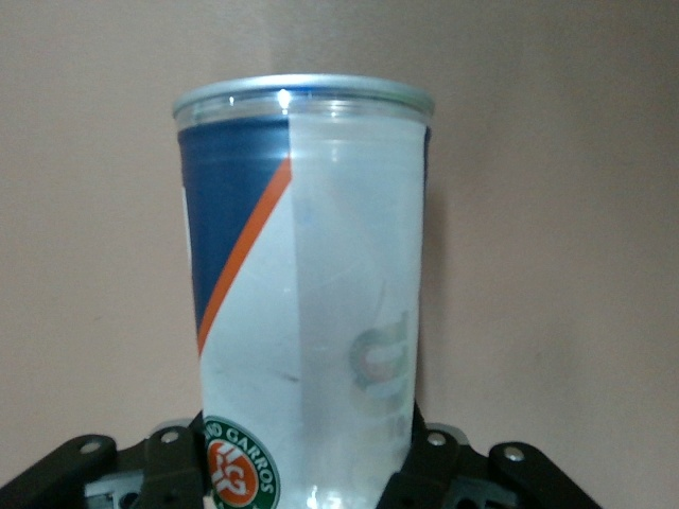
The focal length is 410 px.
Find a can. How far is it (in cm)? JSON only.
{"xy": [302, 164], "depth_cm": 8.9}
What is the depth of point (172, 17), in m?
0.20
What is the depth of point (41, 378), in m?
0.24
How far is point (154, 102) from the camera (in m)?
0.20
